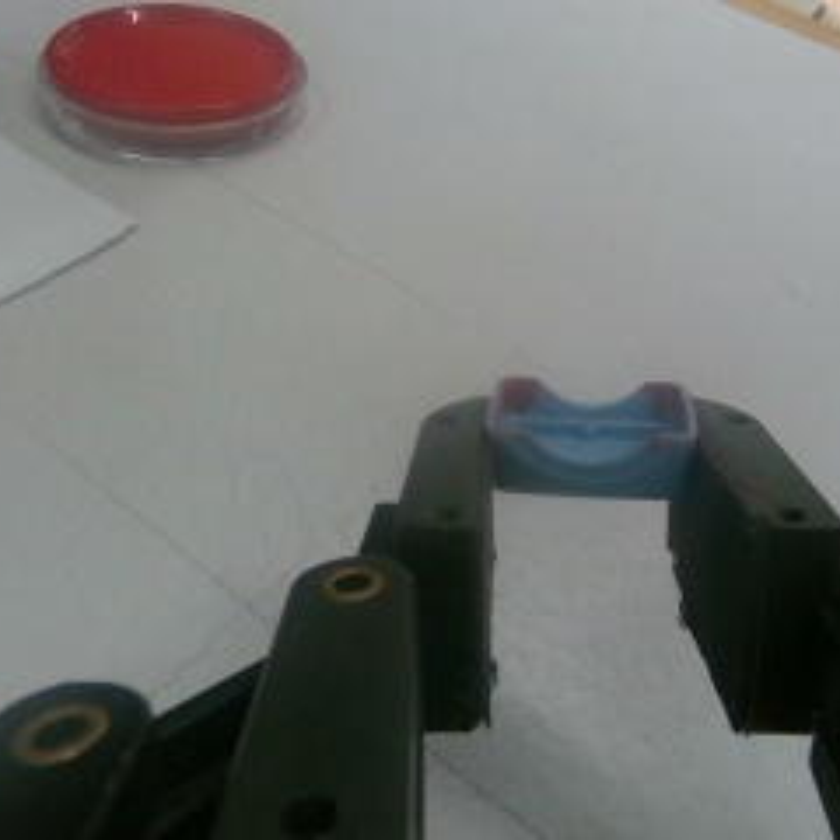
The longest side of the blue cap at column 589, row 435 is approximately 0.9 inches.
